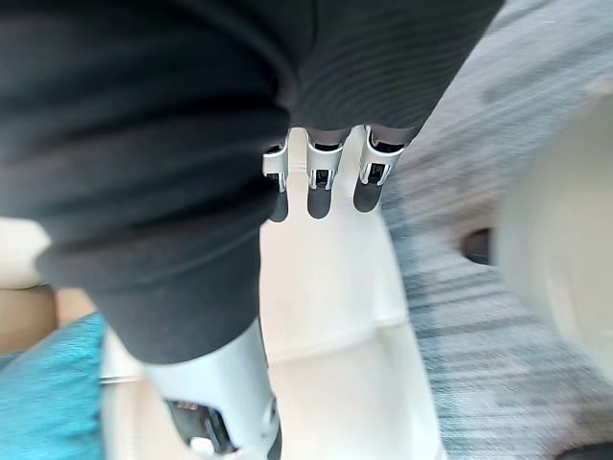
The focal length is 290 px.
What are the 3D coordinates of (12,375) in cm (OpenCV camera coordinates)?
(-35.9, 16.6, 35.3)

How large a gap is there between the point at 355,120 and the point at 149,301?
0.070m

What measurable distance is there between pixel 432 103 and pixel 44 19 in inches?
3.42

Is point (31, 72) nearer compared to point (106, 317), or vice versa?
point (31, 72)

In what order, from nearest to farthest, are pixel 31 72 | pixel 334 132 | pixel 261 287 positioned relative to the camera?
pixel 31 72
pixel 334 132
pixel 261 287

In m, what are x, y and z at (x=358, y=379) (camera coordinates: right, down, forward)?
(0.066, 0.155, 0.326)

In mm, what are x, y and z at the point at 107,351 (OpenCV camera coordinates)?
(-271, 153, 407)

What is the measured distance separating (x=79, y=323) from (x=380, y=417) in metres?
0.422

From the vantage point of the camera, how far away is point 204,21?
42 millimetres

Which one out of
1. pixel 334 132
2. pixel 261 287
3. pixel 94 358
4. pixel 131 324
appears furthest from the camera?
pixel 94 358

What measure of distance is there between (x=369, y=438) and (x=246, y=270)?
0.325 meters

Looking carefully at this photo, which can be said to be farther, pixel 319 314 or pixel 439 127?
pixel 439 127

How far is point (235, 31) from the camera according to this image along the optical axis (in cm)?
4.5

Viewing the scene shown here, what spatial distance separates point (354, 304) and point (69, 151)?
348 millimetres

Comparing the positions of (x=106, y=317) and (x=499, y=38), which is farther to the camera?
(x=499, y=38)

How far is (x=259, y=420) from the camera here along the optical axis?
0.077 meters

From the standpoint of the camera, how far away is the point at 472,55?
54.7 centimetres

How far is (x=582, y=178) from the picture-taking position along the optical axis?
0.224m

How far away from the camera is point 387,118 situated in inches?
3.33

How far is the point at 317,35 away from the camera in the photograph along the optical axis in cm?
5.4

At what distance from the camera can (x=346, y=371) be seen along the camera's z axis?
32.3 centimetres

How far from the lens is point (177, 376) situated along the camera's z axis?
6.5cm

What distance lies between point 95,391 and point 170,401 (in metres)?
0.444
